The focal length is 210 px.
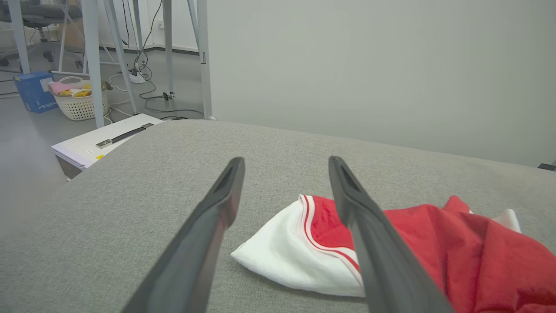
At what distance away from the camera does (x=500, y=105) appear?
57.5 centimetres

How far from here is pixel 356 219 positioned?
7.3 centimetres

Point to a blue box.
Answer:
(32, 91)

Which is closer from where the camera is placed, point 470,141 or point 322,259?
point 322,259

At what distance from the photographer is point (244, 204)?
10.54 inches

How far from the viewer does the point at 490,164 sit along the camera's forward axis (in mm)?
448

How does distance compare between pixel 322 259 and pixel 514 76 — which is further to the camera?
pixel 514 76

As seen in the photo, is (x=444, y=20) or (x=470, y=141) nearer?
(x=444, y=20)

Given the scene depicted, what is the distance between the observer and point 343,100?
644 mm

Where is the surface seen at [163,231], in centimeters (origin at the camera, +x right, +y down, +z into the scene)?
(-12.4, 9.1, 22.7)

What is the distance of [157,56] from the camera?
2.700 m

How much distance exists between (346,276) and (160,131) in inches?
16.06

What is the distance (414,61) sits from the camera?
558 mm

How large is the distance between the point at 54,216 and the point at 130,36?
2.818 metres

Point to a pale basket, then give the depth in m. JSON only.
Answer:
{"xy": [83, 102], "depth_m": 1.064}

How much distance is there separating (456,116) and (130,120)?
113.2 cm

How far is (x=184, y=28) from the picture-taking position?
277.3cm

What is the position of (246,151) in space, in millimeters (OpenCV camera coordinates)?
(-55, 5, 369)

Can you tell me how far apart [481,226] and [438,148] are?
1.837 feet

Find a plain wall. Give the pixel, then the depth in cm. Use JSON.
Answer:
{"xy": [369, 65], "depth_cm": 58.1}
